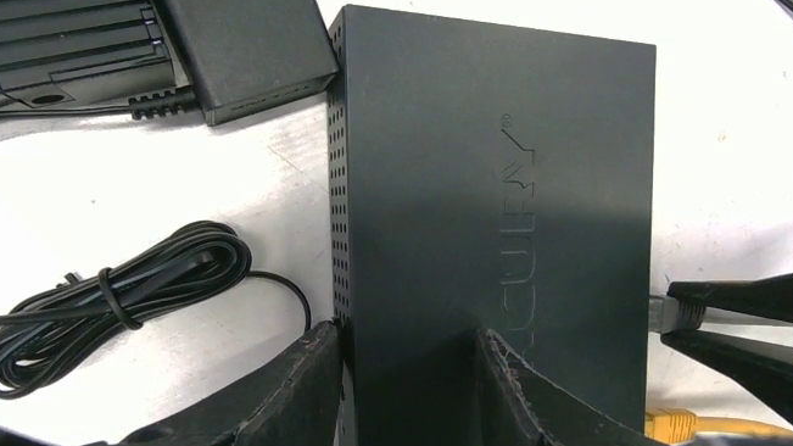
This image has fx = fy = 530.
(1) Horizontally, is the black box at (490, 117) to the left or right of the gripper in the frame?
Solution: Right.
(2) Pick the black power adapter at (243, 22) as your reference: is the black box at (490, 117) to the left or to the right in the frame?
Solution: Right.
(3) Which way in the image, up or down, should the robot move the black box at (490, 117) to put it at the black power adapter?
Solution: Up.
